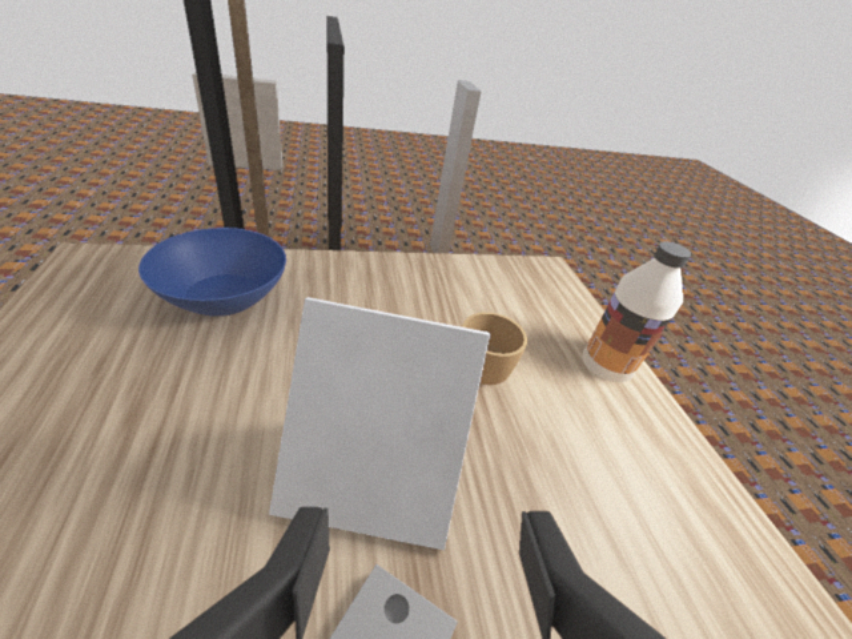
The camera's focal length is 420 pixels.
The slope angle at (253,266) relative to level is 48 degrees.
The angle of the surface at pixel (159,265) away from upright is 31 degrees.
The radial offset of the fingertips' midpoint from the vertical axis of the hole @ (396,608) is 4 centimeters.
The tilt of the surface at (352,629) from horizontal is 0 degrees.
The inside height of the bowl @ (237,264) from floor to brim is 5 centimeters.
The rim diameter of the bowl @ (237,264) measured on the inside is 15 centimeters.
